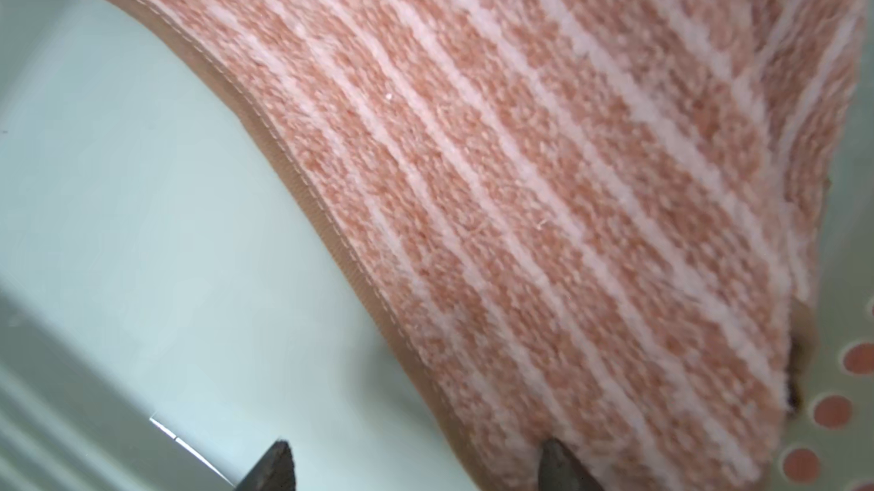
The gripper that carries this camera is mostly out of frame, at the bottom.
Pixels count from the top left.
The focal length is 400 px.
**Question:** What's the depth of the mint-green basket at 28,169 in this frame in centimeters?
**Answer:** 12.1 cm

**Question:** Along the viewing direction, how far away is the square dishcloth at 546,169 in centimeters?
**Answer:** 9.5 cm

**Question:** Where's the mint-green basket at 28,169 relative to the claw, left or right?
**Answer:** Left

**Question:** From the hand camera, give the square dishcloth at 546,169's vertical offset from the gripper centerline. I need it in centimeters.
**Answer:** 6.0 cm up

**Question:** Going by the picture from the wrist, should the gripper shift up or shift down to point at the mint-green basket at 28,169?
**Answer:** Up

